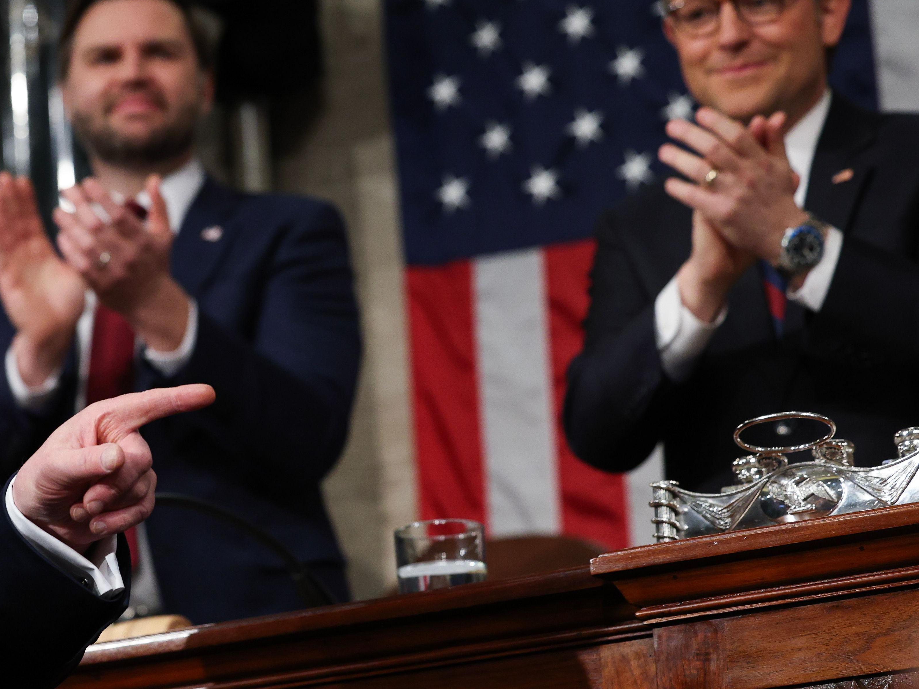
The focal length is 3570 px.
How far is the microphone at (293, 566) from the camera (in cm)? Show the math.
Opposite edges: (167, 493), (332, 604)
Actual span across the view ≈ 30.5 cm
Span in the image = sqrt((332 - 167)^2 + (604 - 493)^2) = 199 px
Distance from the camera = focal length * actual span / span in the image = 3570 * 30.5 / 199 = 547.2 cm
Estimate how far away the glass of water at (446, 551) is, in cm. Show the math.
Opposite edges: (395, 554), (485, 554)
Actual span across the view ≈ 12.4 cm
Span in the image = 485 - 395 = 90 px
Distance from the camera = focal length * actual span / span in the image = 3570 * 12.4 / 90 = 491.9 cm
